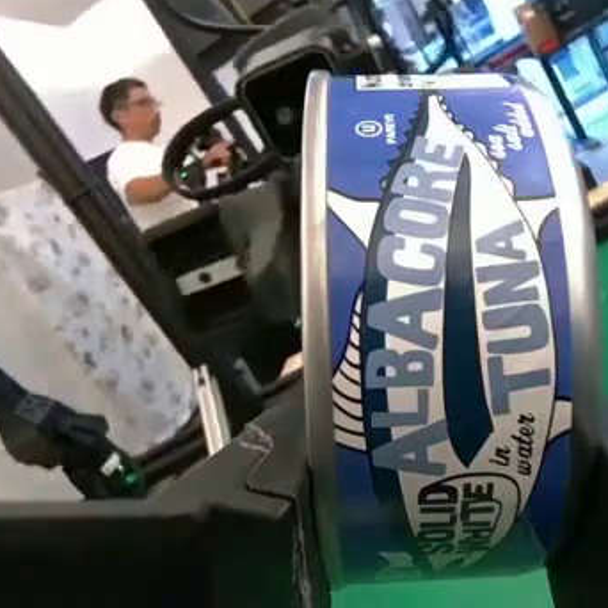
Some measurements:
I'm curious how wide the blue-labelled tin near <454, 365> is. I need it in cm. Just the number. 3.3
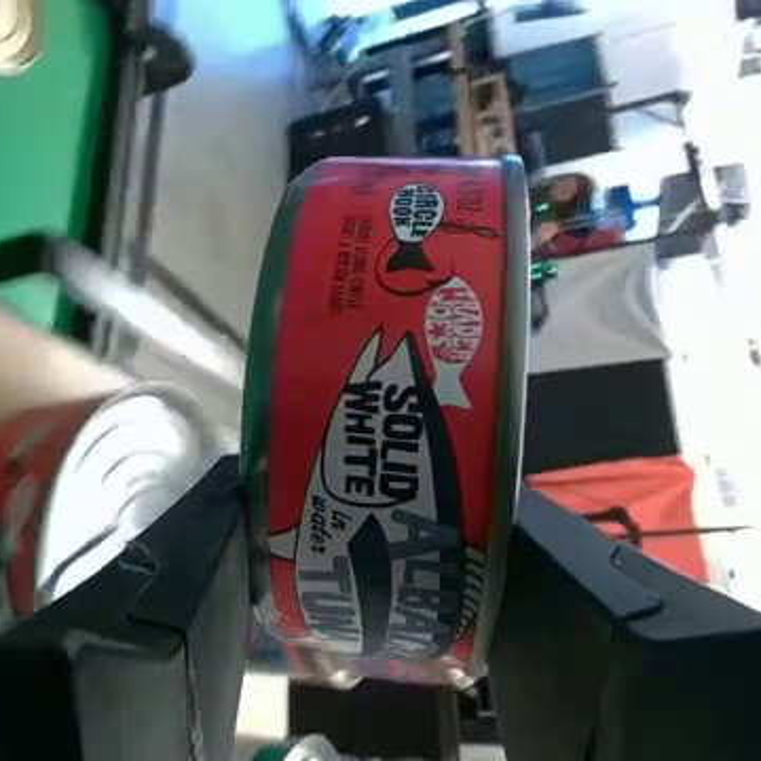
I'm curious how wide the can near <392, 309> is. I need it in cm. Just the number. 3.2
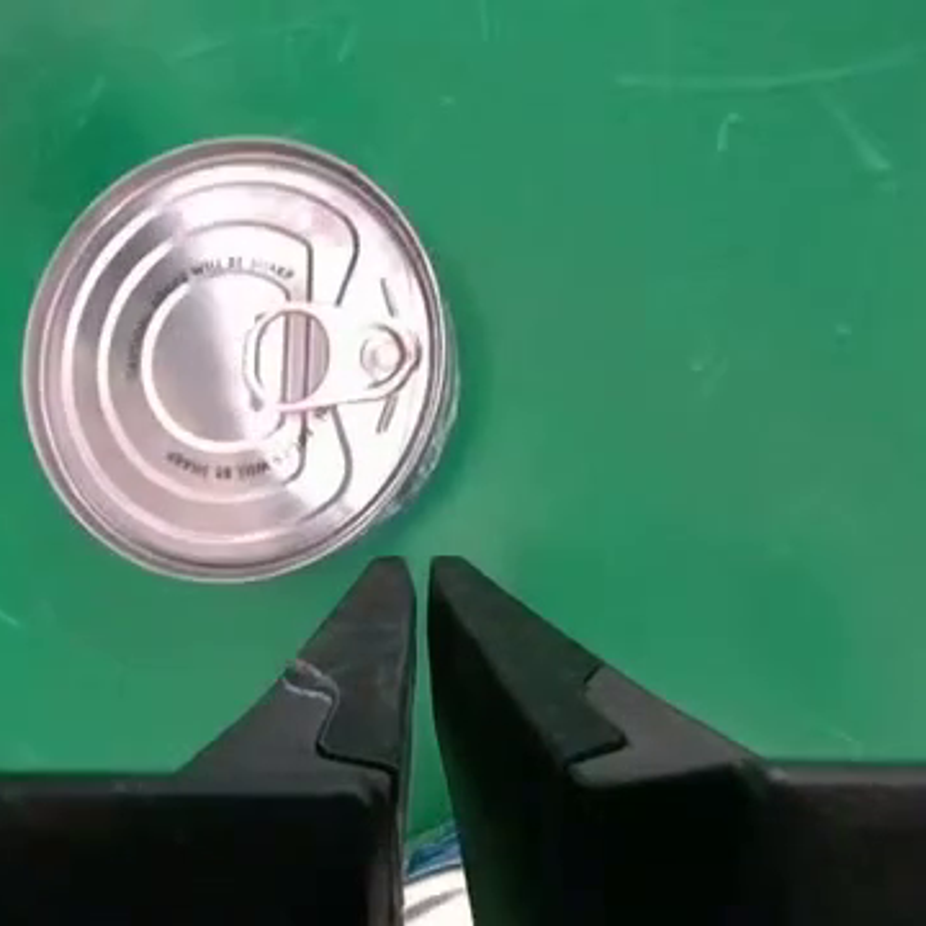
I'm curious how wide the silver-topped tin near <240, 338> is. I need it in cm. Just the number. 8.2
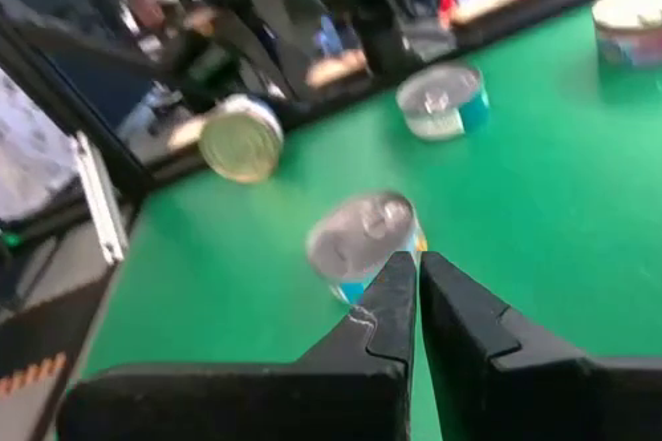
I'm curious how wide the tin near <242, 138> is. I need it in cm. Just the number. 8.1
